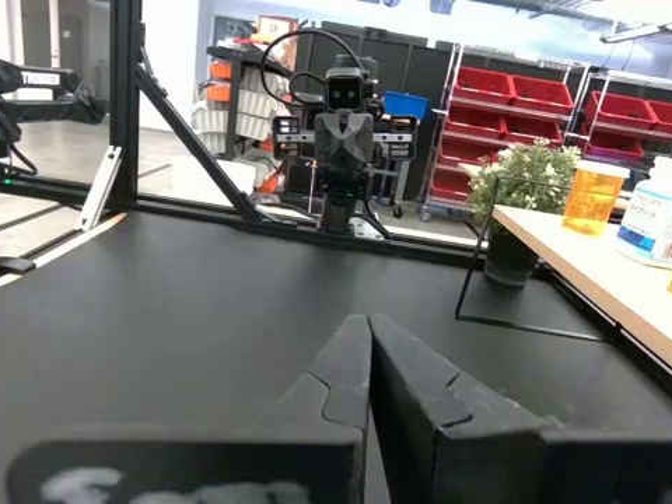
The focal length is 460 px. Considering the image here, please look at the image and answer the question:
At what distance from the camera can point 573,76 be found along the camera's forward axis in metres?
4.07

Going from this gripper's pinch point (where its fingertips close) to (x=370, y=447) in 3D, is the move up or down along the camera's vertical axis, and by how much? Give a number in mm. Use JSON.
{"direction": "down", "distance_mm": 125}

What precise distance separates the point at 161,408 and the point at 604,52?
508.6cm

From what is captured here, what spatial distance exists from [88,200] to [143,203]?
9.9 cm

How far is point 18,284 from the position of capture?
464mm

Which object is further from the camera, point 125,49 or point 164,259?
point 125,49

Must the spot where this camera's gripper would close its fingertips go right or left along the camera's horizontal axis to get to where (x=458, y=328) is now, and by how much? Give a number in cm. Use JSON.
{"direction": "right", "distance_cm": 13.7}

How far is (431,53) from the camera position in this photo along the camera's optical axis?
12.687 feet

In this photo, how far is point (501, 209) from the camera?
50.5 cm

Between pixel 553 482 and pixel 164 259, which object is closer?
pixel 553 482

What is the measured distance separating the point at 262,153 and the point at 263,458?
9.717ft

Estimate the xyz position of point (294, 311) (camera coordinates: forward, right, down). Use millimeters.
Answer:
(511, -47, 67)

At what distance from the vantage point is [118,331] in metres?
0.42

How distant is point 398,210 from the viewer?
4029mm

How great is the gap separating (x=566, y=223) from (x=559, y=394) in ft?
0.55

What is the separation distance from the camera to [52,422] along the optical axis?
0.992ft

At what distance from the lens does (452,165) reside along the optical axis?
12.876ft

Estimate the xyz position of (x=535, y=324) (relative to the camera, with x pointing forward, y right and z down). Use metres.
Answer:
(0.584, 0.253, 0.092)

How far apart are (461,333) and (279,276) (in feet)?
0.78

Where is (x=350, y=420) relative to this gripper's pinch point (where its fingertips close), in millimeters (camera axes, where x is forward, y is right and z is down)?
(-50, -5, 3)

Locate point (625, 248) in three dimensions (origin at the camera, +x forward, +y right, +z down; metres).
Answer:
(0.380, 0.238, -0.003)

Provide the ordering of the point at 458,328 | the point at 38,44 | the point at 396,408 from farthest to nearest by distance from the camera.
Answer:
1. the point at 38,44
2. the point at 458,328
3. the point at 396,408

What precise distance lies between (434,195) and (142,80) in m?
3.52

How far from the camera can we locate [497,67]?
4.05 m

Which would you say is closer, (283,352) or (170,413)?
(170,413)

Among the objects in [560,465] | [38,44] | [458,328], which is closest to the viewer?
[560,465]

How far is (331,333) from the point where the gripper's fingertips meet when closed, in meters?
0.38
